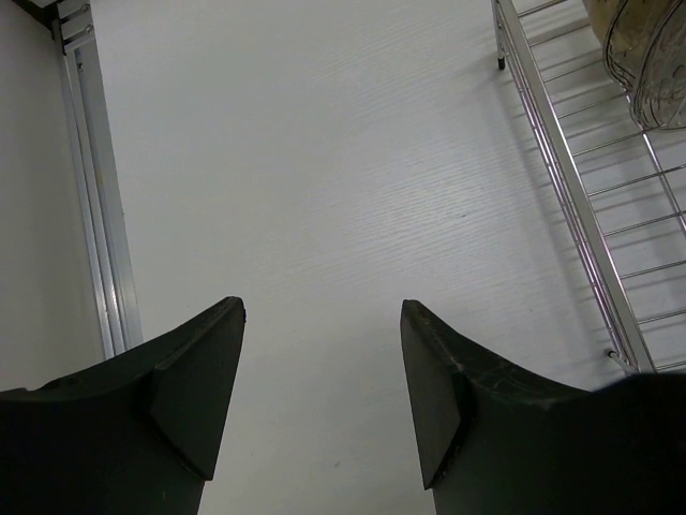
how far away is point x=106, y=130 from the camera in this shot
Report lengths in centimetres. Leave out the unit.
45.4
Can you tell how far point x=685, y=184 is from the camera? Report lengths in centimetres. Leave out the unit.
29.4
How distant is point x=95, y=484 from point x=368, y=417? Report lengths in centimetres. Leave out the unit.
28.5
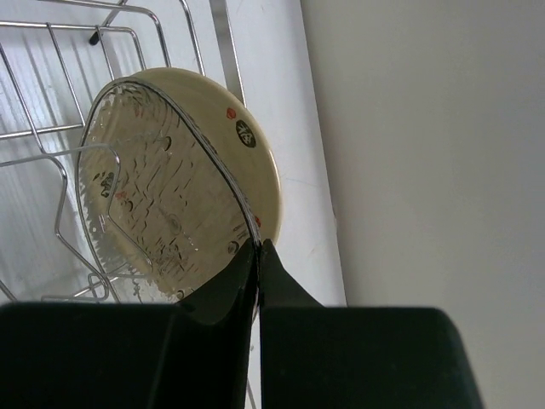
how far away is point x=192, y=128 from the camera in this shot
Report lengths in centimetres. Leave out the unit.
16.5
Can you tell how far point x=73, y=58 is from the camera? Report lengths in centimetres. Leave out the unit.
24.1
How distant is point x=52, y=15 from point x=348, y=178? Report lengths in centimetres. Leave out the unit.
39.1
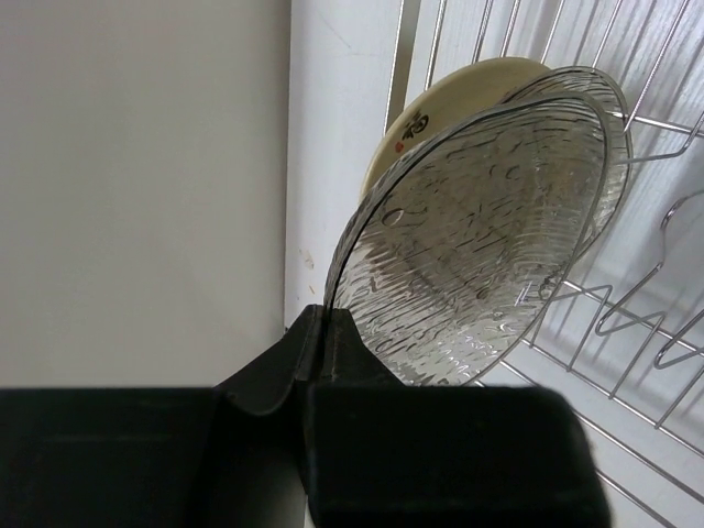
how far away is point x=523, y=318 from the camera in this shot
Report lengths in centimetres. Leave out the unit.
22.9
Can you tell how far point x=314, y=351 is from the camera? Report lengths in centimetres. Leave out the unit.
10.1
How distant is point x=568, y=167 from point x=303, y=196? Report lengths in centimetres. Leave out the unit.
38.7
